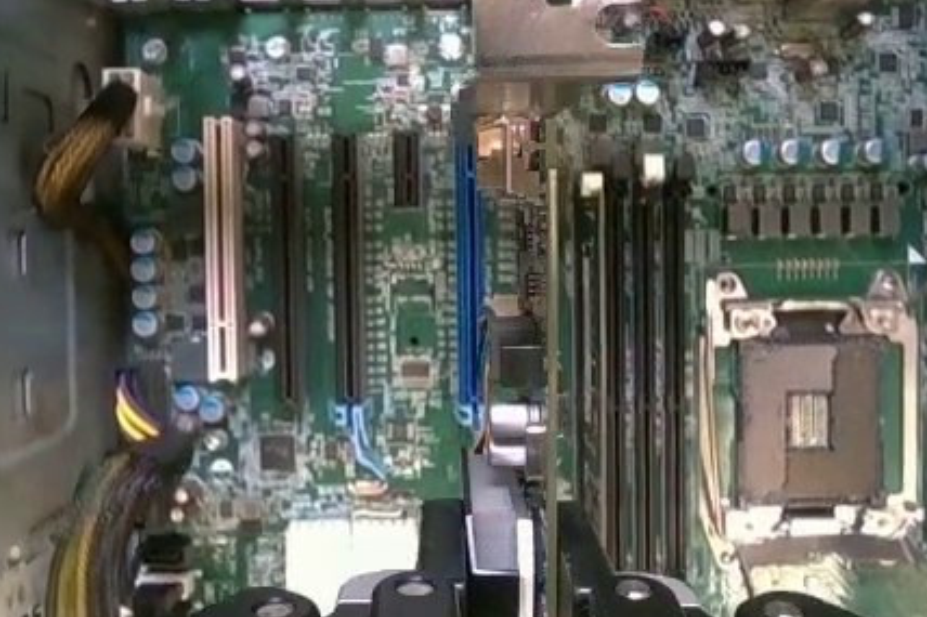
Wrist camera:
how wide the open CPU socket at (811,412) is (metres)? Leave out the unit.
0.076
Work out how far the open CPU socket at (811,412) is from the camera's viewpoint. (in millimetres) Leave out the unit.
291
